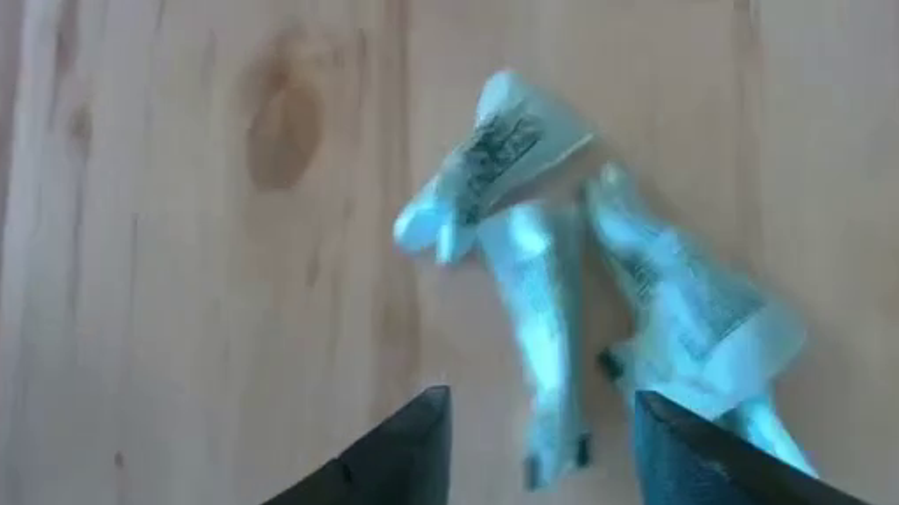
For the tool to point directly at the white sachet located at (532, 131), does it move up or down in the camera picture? up
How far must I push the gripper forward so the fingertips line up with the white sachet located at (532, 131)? ~4.4 centimetres
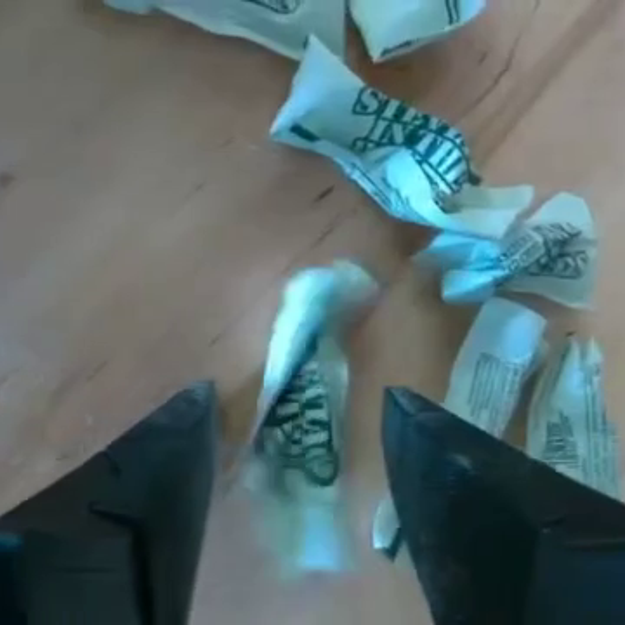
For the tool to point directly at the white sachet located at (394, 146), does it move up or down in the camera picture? up
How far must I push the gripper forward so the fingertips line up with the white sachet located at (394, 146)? ~1.8 centimetres
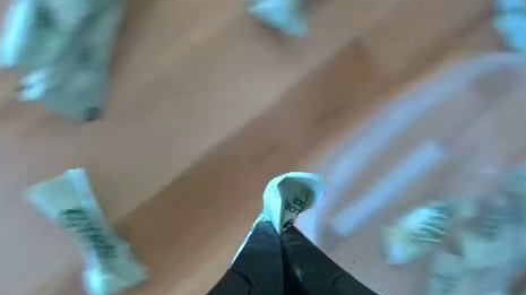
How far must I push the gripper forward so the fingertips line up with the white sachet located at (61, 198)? ~5.6 centimetres
